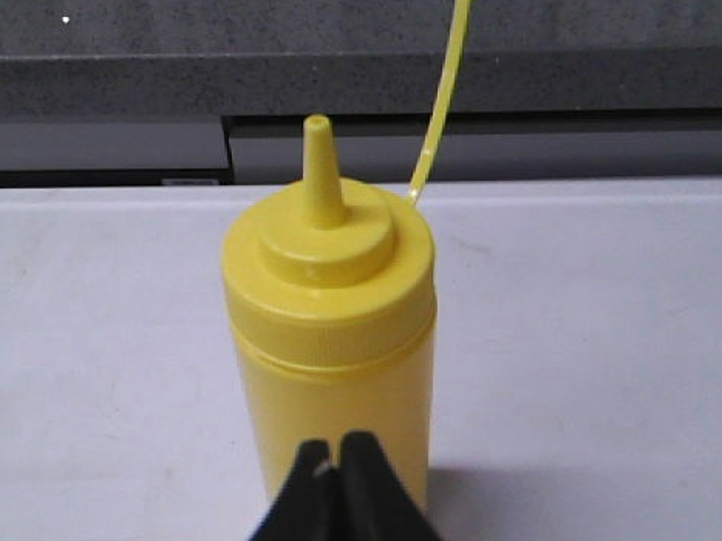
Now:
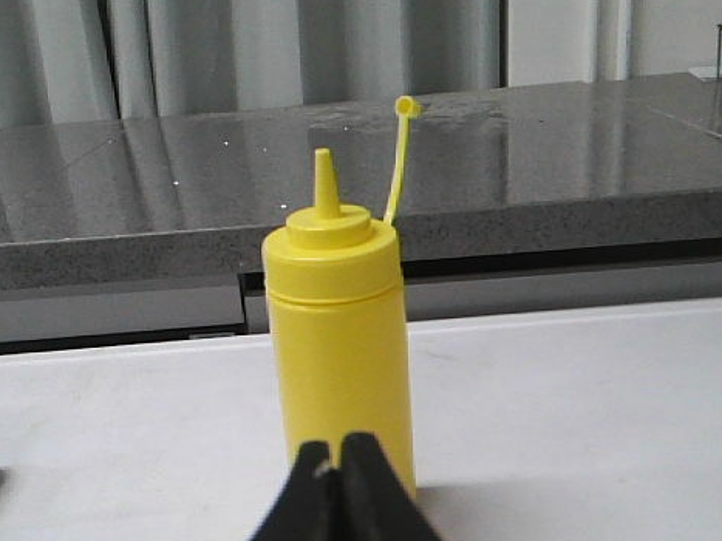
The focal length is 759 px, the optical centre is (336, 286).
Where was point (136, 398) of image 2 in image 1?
[94, 278]
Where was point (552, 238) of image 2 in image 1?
[639, 94]
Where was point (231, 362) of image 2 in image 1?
[211, 229]
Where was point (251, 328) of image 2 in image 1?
[238, 177]
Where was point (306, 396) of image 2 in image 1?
[287, 455]
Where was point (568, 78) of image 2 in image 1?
out of view
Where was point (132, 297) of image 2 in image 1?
[86, 131]
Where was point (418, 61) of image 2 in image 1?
out of view
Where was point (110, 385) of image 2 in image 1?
[63, 254]
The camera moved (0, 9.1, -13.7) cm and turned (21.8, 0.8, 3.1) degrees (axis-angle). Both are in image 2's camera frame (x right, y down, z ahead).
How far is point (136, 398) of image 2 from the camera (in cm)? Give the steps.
Match in image 1: (94, 278)
Lens distortion: small
Without the rotation = (94, 278) rotated by (-21.8, -0.8, -3.1) degrees = (71, 596)
Parallax in y = 596 - 398 = 198 px
Pixels from centre = 596 - 286 = 310 px
Depth = (focal length · move down - pixels from centre · move ahead) / parallax = (759 · 9.1 - 310 · (-13.7)) / 198 = (6906.9 - (-4247)) / 198 = 11153.9 / 198 = 56.3 cm
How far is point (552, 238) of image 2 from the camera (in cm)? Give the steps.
Match in image 1: (639, 94)
Lens distortion: small
Without the rotation = (639, 94) rotated by (-21.8, -0.8, -3.1) degrees = (616, 372)
Parallax in y = 372 - 238 = 134 px
Pixels from centre = 372 - 286 = 86 px
Depth = (focal length · move down - pixels from centre · move ahead) / parallax = (759 · 9.1 - 86 · (-13.7)) / 134 = (6906.9 - (-1178.2)) / 134 = 8085.1 / 134 = 60.3 cm
